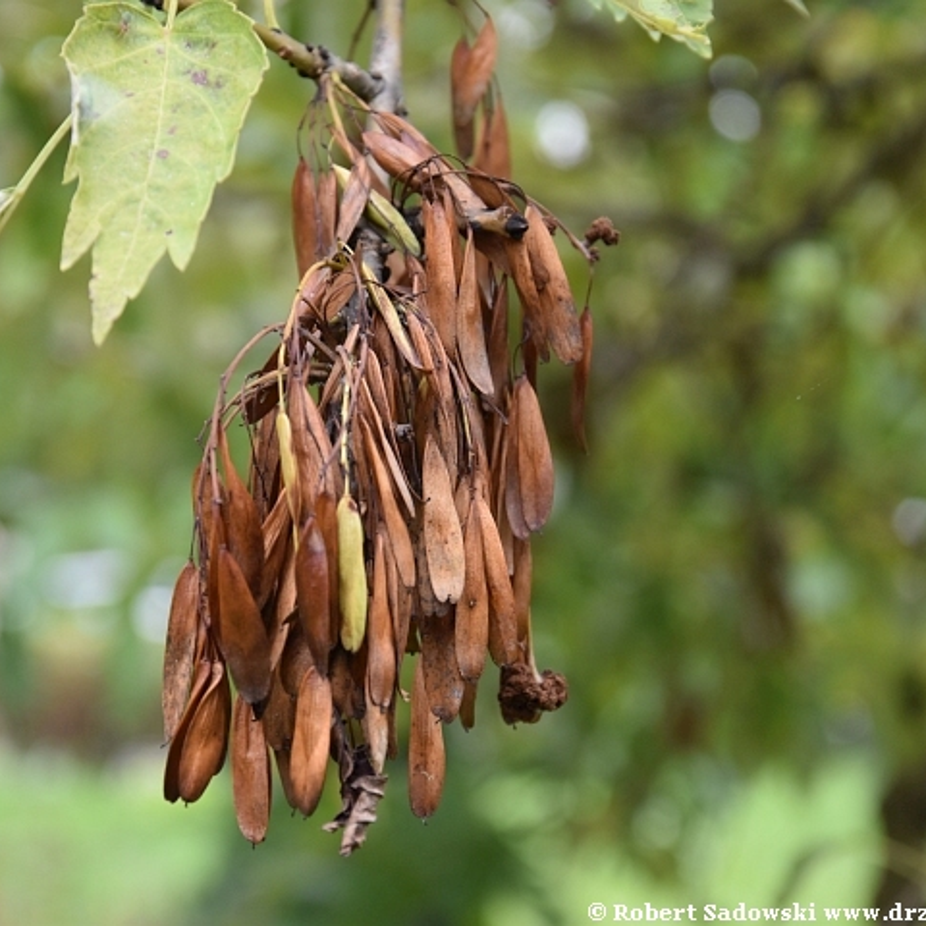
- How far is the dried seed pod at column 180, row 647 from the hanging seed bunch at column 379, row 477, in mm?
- 53 mm
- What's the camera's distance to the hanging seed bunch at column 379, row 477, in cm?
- 41.7 cm
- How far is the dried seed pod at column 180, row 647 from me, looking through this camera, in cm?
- 42.8 cm
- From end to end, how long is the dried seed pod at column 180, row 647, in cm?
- 3.5 cm
